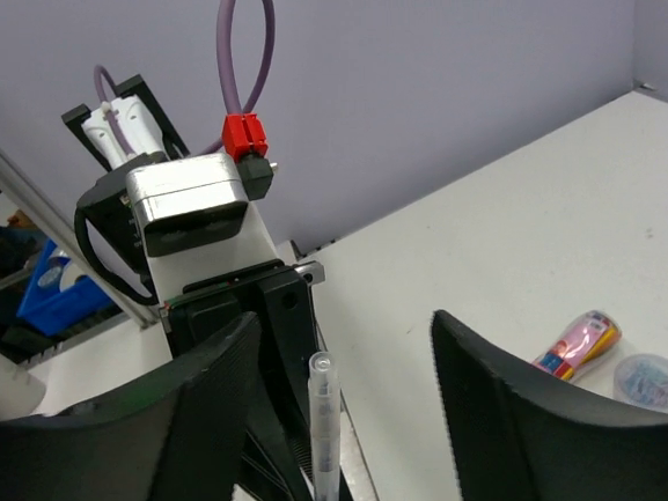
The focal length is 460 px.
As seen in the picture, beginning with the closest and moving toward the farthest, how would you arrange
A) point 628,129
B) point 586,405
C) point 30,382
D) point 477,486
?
point 586,405
point 477,486
point 628,129
point 30,382

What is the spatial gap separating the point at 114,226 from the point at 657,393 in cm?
46.3

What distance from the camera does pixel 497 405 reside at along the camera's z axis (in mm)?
85

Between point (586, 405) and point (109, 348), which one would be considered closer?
point (586, 405)

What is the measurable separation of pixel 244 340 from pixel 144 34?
2.072 feet

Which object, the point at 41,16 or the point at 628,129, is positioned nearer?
the point at 41,16

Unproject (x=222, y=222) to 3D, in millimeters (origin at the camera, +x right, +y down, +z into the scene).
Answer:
(-46, -12, 192)

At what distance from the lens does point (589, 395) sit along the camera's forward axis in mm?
77

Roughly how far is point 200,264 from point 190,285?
0.011 metres

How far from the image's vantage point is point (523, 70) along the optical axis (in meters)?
0.798

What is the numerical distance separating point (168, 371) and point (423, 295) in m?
0.589

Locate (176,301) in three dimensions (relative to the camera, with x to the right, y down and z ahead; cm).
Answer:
(-6.9, 2.2, 20.1)

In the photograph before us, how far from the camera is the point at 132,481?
0.066 meters

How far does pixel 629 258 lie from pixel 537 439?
0.614 meters

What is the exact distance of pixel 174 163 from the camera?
177mm

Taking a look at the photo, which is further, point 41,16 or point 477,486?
point 41,16

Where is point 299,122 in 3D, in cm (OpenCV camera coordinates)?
(-5.6, -21.0, 74.8)

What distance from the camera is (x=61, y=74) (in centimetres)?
62.7

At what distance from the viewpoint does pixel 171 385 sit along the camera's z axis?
0.286 ft

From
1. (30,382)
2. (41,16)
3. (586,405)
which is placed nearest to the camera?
(586,405)

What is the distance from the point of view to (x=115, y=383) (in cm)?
77.2

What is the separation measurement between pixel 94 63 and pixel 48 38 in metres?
0.056

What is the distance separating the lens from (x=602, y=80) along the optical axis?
33.50 inches
